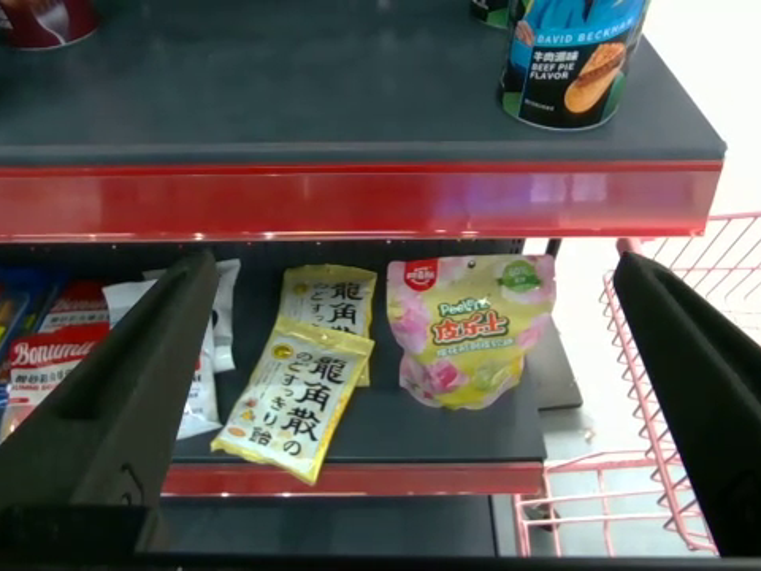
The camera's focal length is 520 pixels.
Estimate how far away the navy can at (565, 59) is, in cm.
26.2
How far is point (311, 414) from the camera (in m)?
0.62
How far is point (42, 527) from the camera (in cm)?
6.1
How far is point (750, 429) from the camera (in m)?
0.08
